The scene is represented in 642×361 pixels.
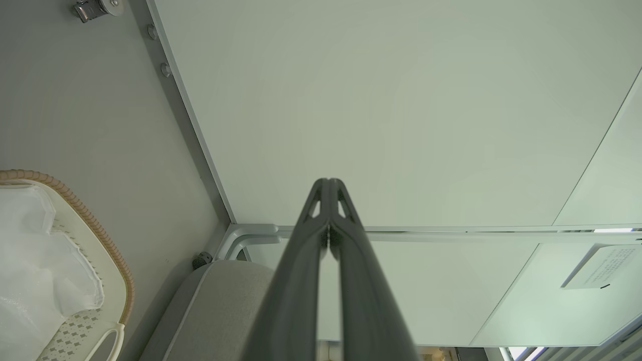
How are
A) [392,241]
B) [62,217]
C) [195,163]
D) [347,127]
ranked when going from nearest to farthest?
1. [62,217]
2. [347,127]
3. [195,163]
4. [392,241]

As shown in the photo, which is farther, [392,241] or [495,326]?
[495,326]

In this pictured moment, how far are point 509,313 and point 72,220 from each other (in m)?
1.62

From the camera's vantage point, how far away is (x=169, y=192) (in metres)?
0.69

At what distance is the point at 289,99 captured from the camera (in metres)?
0.63

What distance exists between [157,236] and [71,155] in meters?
0.29

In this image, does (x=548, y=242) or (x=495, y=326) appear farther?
(x=495, y=326)

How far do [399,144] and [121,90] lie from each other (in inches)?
27.29

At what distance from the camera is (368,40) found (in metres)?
0.54

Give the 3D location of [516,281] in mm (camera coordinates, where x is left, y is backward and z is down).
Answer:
(-806, -980, 455)

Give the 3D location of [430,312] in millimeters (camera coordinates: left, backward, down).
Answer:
(-540, -1200, 706)

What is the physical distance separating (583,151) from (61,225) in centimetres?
112.6

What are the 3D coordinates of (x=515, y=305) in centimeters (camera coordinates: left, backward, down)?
(-90.2, -109.6, 62.7)

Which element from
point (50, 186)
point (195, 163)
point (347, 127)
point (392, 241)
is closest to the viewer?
point (50, 186)

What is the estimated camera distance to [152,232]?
0.62 m

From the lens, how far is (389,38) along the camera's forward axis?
0.53m

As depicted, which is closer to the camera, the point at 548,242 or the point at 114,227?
the point at 114,227

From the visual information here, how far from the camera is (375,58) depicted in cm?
55.7

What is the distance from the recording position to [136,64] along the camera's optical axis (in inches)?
22.56

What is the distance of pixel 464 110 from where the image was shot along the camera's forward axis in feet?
1.98

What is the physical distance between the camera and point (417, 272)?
102.3 centimetres

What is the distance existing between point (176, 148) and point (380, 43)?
62.7 cm

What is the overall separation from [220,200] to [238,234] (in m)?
0.16
